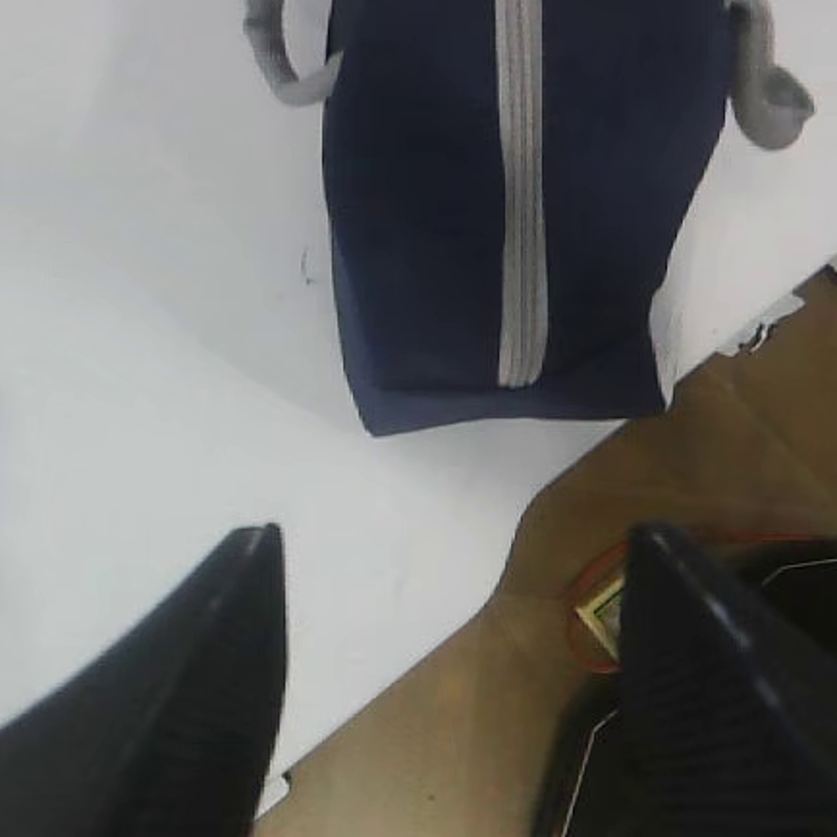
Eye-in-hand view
1. How far do the fingertips need to slide left or right to match up with the grey webbing strap located at x=774, y=105? Tell me briefly.
117 mm to the right, more or less.
2. what depth is the grey webbing strap located at x=774, y=105 at
Answer in a sentence.
The grey webbing strap located at x=774, y=105 sits about 343 mm away.
